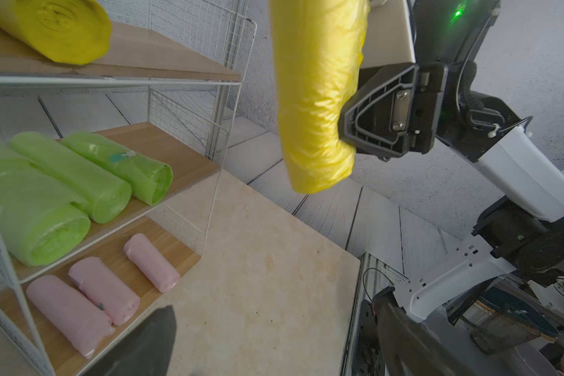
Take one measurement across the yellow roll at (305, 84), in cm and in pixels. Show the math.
Actual span ≈ 5.0 cm
Edges: (276, 85), (357, 83)
Apparent span = √((357 - 276)² + (85 - 83)²) = 81 px
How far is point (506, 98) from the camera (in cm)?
52.8
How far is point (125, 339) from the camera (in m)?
0.07
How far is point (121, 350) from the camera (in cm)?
6.7
